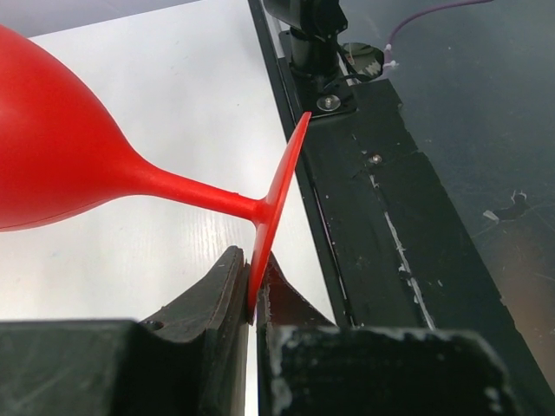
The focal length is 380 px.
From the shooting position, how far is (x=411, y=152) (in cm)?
43.9

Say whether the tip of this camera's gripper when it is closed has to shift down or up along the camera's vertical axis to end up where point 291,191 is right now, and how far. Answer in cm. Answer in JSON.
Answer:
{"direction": "up", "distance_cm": 3.6}

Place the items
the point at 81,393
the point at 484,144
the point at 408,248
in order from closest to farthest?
the point at 81,393
the point at 408,248
the point at 484,144

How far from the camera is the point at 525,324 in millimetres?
326

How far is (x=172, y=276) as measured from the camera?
381 mm

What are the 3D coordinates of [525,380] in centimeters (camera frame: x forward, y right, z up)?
(30.2, 19.8, -13.8)

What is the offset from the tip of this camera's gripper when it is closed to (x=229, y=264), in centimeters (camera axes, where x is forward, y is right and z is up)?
(-3.0, -0.6, 0.0)

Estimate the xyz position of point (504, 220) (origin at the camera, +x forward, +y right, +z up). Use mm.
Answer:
(382, 227, -13)

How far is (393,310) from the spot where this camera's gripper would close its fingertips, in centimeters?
23.7

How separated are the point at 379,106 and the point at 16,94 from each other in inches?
17.33

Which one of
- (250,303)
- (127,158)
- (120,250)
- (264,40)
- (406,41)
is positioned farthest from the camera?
(264,40)

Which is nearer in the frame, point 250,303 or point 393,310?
point 250,303

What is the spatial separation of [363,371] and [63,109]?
124 mm

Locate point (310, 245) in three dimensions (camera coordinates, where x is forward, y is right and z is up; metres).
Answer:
(0.389, 0.034, -0.039)

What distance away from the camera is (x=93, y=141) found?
0.12 m

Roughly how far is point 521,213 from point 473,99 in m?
0.17

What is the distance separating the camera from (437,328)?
330 mm

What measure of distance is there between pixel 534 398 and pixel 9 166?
373 millimetres

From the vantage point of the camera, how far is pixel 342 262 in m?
0.37

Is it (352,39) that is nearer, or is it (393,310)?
(393,310)

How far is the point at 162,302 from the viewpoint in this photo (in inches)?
14.44

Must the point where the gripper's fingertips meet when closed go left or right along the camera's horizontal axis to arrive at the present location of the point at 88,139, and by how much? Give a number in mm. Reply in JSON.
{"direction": "left", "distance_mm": 53}

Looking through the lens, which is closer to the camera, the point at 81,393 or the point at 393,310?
the point at 81,393

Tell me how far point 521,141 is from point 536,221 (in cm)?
10.8

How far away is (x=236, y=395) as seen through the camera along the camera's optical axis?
0.09 meters

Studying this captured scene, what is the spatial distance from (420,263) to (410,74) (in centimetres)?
27.9

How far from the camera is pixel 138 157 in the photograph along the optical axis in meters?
0.13
